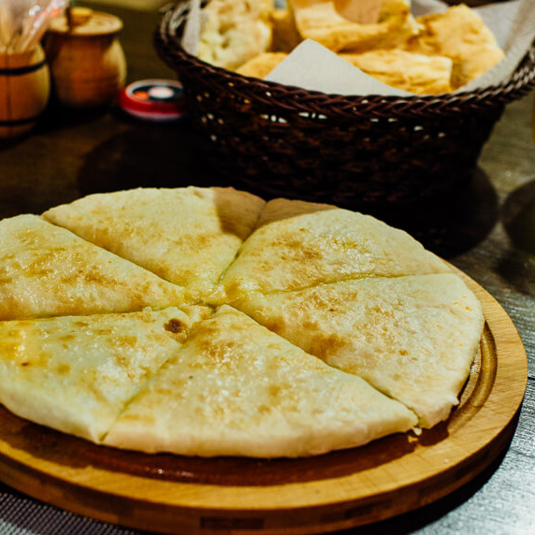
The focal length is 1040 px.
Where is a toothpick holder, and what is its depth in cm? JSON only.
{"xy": [7, 91], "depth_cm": 77.9}
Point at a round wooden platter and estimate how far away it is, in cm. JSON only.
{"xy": [230, 480], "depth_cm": 50.1}
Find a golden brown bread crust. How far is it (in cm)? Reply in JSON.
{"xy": [209, 345], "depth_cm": 54.4}
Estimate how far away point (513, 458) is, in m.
0.545
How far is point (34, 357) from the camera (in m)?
0.529
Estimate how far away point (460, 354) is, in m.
0.549
